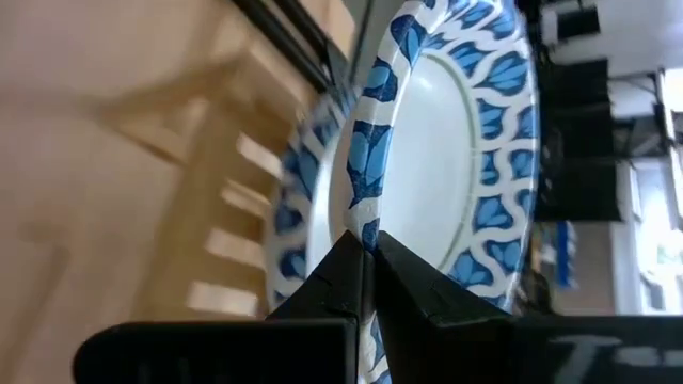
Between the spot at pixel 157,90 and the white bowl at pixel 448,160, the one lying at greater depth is the spot at pixel 157,90.
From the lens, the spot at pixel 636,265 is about 156.9 inches away.
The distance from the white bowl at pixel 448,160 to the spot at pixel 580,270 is 201.8 inches.
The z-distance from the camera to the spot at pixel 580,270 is 168.6 inches.
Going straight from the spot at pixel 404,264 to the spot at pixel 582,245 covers 206.4 inches.
